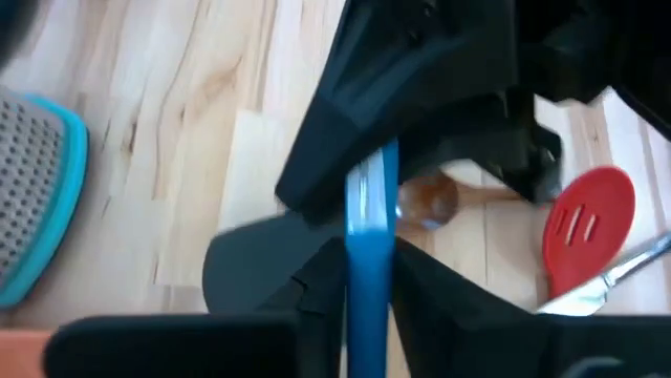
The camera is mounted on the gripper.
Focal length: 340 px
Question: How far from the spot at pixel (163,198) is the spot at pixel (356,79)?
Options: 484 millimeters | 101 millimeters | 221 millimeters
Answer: 221 millimeters

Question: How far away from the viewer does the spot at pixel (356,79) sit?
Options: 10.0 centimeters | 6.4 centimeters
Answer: 10.0 centimeters

